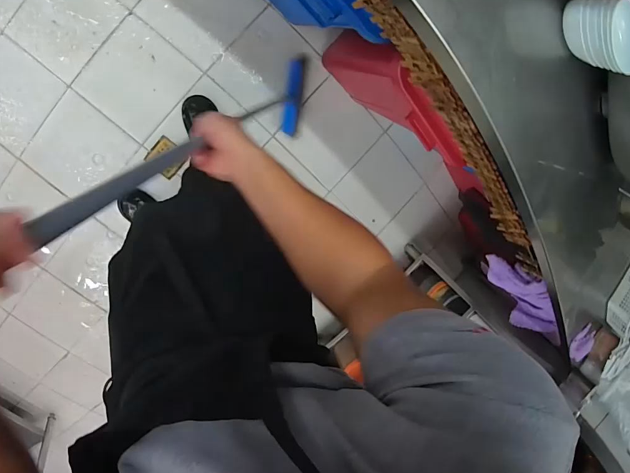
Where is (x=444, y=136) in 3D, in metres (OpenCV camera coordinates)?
(0.293, -0.203, 0.795)

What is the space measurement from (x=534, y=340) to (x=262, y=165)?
1.261 metres

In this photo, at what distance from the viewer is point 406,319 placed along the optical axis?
0.985 ft

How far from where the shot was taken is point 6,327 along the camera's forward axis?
1.162 meters

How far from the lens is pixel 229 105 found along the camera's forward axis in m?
1.106

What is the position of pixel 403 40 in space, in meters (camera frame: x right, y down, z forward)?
(0.140, -0.264, 0.486)

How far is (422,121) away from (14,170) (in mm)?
1212

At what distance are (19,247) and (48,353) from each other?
153.8 centimetres

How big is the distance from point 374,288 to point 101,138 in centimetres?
101.8

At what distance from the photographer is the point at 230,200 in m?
0.636

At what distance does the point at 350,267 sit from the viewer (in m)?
0.398

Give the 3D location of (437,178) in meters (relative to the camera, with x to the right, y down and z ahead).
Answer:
(0.512, -0.217, 1.509)

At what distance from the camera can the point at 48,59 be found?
841mm

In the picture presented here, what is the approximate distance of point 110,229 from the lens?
115.4 centimetres

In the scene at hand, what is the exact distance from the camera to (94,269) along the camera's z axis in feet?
3.929

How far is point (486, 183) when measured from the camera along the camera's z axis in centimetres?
70.4
